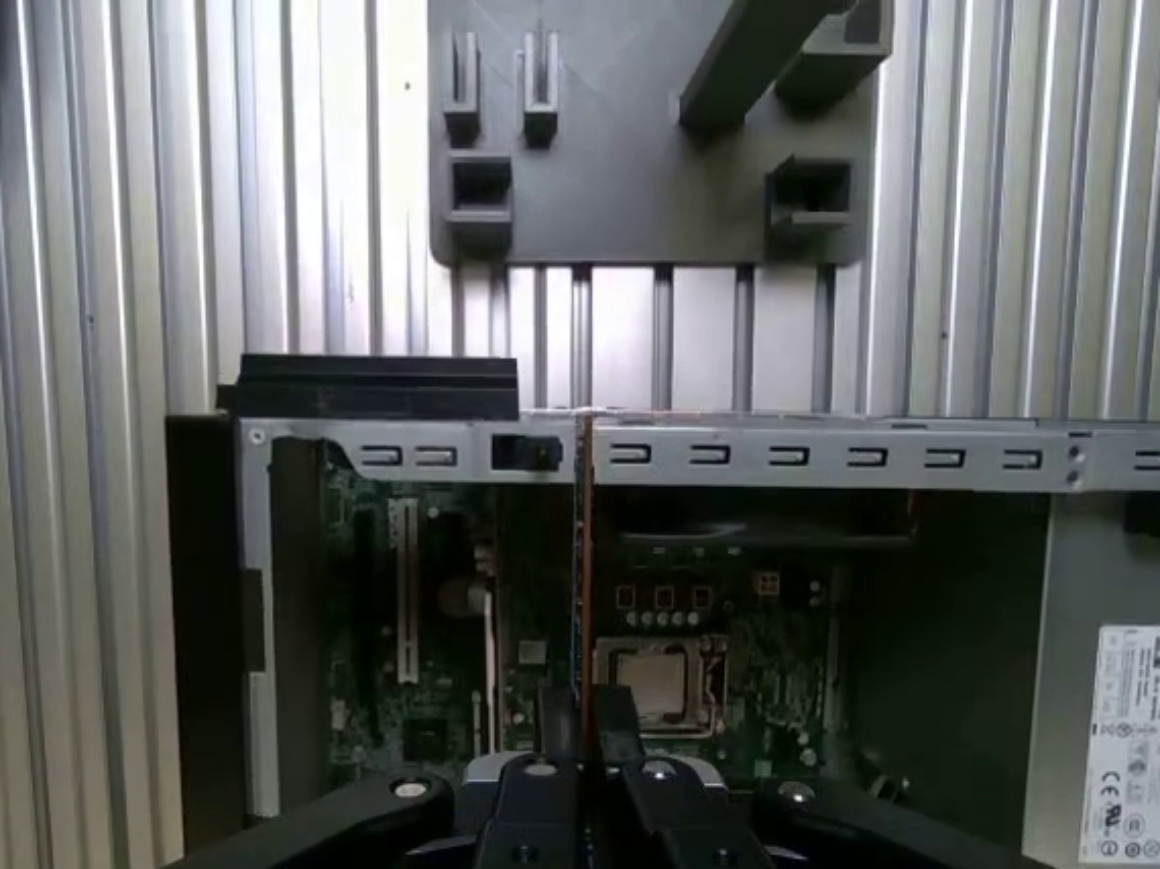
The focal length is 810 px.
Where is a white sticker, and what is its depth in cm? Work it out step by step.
Pixel: (1132, 741)
Edge pixels: (1123, 625), (1123, 865)
Apparent size = 865 − 625 = 240 px
True size ≈ 7.9 cm
Distance = focal length × true size ÷ apparent size = 810 × 7.9 ÷ 240 = 26.7 cm
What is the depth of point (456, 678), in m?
0.40
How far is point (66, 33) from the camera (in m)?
0.37
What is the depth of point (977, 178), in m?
0.38
